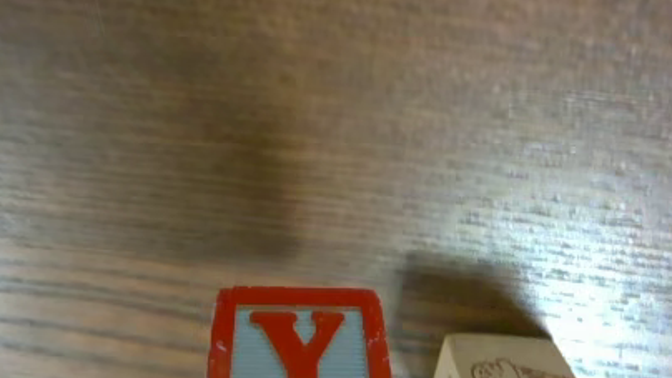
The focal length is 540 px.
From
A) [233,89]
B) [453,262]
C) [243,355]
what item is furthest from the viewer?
[453,262]

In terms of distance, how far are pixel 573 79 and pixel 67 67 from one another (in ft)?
0.344

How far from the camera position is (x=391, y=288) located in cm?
13.7

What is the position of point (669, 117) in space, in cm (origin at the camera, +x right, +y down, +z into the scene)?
(7.1, -1.5, 12.2)

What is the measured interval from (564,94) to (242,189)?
2.84 inches

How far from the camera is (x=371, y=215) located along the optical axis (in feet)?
0.420

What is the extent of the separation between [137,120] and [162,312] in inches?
2.04

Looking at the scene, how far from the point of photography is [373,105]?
0.117 metres

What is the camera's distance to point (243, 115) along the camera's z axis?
0.116 metres

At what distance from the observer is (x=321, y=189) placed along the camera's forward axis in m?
0.124

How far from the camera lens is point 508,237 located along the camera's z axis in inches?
5.20

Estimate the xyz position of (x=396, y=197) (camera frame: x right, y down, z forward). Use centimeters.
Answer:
(1.4, 0.2, 12.6)

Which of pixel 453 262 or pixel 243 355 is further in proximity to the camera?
pixel 453 262

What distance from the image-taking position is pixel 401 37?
11.1 centimetres

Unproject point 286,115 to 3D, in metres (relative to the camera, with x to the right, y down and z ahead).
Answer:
(-0.011, -0.016, 0.117)

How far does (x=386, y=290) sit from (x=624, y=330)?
65 millimetres

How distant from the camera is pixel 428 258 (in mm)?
134

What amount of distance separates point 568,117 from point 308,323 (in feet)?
0.237

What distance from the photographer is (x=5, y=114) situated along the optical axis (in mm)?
113

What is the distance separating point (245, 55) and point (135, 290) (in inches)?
2.62

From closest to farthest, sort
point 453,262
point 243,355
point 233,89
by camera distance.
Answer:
point 243,355 → point 233,89 → point 453,262

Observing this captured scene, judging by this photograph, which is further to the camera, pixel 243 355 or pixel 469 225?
pixel 469 225
